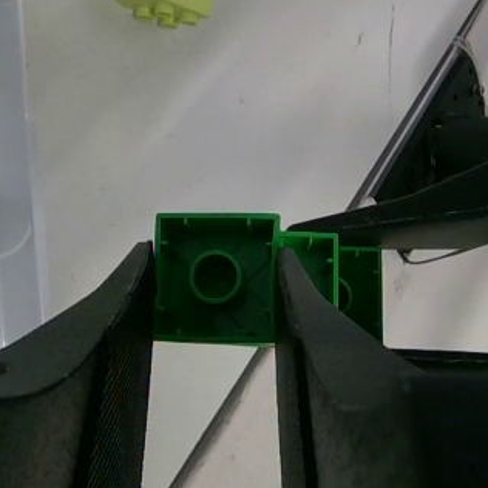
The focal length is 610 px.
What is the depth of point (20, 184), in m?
0.243
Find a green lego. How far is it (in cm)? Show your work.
Location: (215, 258)
Endpoints: (215, 342), (217, 214)
Apparent size = sqrt((217 - 215)^2 + (342 - 214)^2) = 128 px
Physical size ≈ 3.2 cm
Distance = focal length * physical size / apparent size = 610 * 3.2 / 128 = 15.2 cm
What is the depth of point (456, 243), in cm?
18.5
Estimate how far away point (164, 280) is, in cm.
15.1
